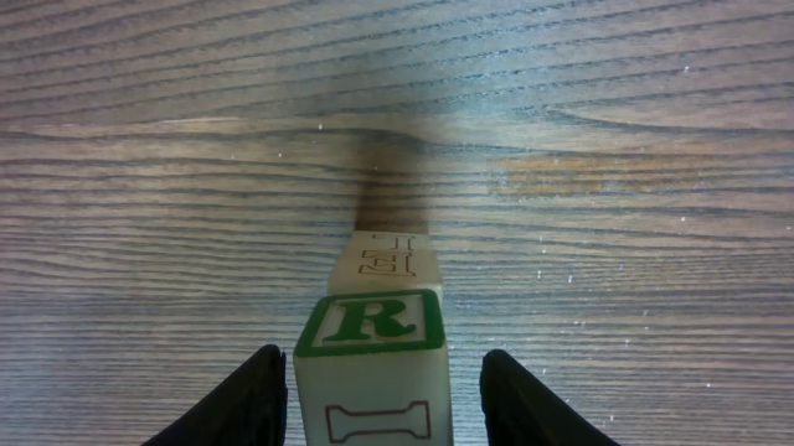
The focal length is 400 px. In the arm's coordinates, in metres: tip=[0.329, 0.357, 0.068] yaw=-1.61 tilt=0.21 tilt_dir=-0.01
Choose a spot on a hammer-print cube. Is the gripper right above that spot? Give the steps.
Hammer-print cube: at (370, 351)
Where the gripper would land: (392, 368)
Error right in the image ≈ -0.004 m
Error up in the image ≈ 0.014 m
Image right, in the arm's axes = (cos(yaw), sin(yaw)) = (cos(-1.61), sin(-1.61)) = (-0.039, -0.999)
Image up, in the arm's axes = (-sin(yaw), cos(yaw)) = (0.999, -0.039)
Move = error right × image right + error up × image up = -0.004 × (-0.039, -0.999) + 0.014 × (0.999, -0.039) = (0.014, 0.003) m
New position = tip + move = (0.329, 0.357) + (0.014, 0.003) = (0.343, 0.360) m
Length of the move = √(0.014² + 0.003²) = 0.014 m
Lined up (within 0.02 m)? 0.014 < 0.02, so yes
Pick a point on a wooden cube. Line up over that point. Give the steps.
Wooden cube: at (387, 262)
Where the gripper would land: (392, 368)
Error right in the image ≈ -0.002 m
Error up in the image ≈ 0.017 m
Image right, in the arm's axes = (cos(yaw), sin(yaw)) = (cos(-1.61), sin(-1.61)) = (-0.039, -0.999)
Image up, in the arm's axes = (-sin(yaw), cos(yaw)) = (0.999, -0.039)
Move = error right × image right + error up × image up = -0.002 × (-0.039, -0.999) + 0.017 × (0.999, -0.039) = (0.017, 0.001) m
New position = tip + move = (0.329, 0.357) + (0.017, 0.001) = (0.346, 0.358) m
Length of the move = √(0.017² + 0.001²) = 0.017 m
Lined up before the move (within 0.02 m)? 0.017 < 0.02, so yes
